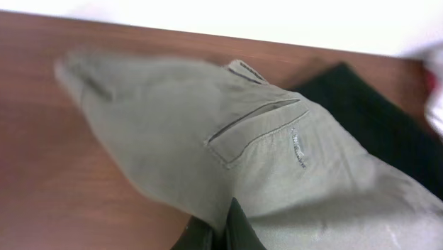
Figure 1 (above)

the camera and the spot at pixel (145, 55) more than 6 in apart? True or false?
True.
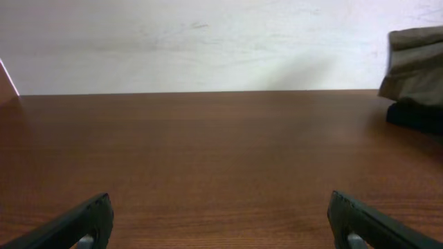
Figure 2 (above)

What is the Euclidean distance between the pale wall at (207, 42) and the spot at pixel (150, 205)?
Roughly 16.5 in.
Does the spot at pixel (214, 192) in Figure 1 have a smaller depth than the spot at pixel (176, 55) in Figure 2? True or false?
True.
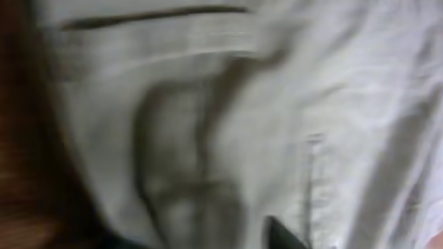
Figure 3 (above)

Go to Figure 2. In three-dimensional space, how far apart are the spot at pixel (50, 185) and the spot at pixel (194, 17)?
Roughly 17.7 in.
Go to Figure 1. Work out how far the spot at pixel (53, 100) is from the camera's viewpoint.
Roughly 11.8 in.
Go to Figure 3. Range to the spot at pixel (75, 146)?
Roughly 3.0 in.
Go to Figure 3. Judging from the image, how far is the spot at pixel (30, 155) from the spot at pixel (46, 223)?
Roughly 0.8 in.
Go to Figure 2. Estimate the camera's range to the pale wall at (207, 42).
Roughly 22.3 in.
